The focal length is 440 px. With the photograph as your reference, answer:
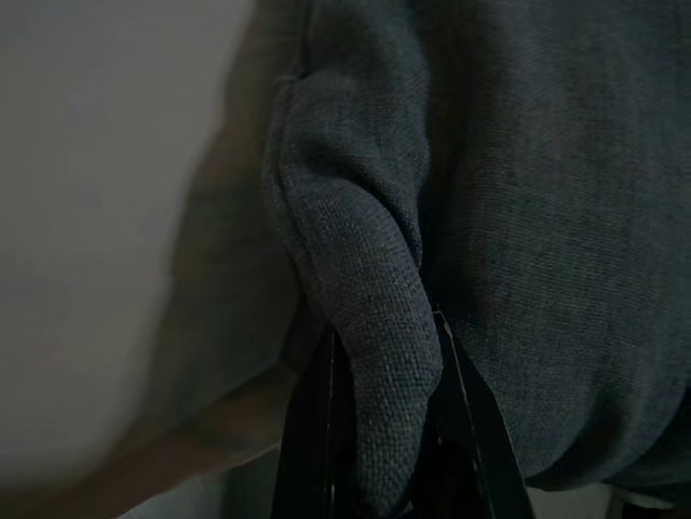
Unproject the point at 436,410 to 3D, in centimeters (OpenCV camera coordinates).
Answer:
(1.4, 2.4, 6.9)

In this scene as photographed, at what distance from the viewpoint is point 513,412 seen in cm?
9.3

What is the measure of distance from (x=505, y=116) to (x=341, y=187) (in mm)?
40

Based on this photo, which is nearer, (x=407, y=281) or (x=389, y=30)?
(x=407, y=281)

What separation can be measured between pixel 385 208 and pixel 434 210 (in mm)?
15

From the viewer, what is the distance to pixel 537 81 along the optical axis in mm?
99

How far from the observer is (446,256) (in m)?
0.095

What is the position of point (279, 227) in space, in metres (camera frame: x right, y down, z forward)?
(-0.015, -0.006, 0.092)

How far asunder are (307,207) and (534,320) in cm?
5.3

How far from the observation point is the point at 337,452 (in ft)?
0.208

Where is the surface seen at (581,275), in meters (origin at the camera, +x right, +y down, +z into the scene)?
(0.051, 0.004, 0.096)

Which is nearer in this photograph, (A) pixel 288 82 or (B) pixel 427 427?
(B) pixel 427 427

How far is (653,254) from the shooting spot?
0.103 m

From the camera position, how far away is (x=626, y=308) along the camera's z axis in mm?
100

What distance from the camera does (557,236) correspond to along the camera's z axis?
9.4 centimetres

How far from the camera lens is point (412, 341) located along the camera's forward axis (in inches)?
2.81

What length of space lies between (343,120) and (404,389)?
0.060 metres

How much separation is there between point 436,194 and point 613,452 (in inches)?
3.17

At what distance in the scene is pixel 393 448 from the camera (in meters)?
0.065

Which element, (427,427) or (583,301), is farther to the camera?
(583,301)
